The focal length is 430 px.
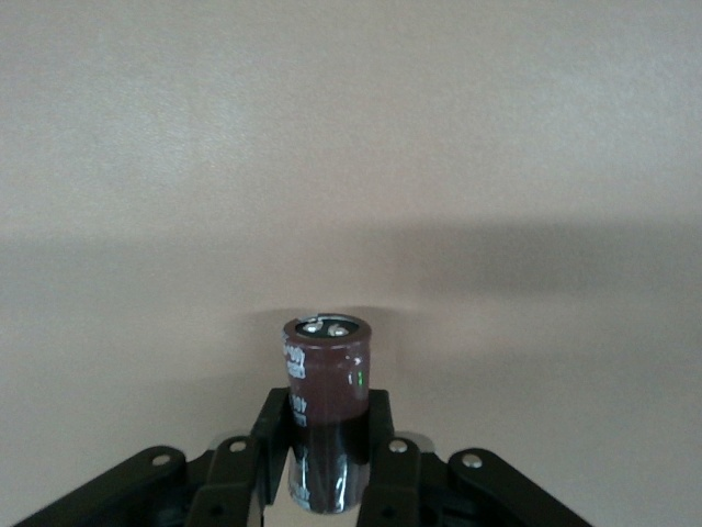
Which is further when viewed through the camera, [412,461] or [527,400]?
[527,400]

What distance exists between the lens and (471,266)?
176 millimetres

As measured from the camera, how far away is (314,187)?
0.171 m

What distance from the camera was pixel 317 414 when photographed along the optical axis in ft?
0.429

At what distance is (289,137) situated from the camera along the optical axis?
16.8cm

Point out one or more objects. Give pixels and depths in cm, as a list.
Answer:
- dark brown capacitor (326,379): 12.7 cm

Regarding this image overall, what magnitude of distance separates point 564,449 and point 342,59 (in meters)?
0.193

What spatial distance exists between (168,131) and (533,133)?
0.144 meters

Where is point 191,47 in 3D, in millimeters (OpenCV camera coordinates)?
(-63, -85, 162)

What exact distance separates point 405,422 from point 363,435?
0.058 metres

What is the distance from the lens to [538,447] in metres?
0.192

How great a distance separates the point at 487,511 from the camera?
97 mm

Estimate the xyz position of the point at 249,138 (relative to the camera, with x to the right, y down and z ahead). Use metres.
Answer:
(-0.042, -0.051, 0.168)

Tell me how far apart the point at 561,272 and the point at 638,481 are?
4.24 inches

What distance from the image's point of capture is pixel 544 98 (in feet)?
0.538

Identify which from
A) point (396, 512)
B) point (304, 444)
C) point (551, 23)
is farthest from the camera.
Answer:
point (551, 23)

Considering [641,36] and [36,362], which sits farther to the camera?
[36,362]

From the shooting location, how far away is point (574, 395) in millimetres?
187
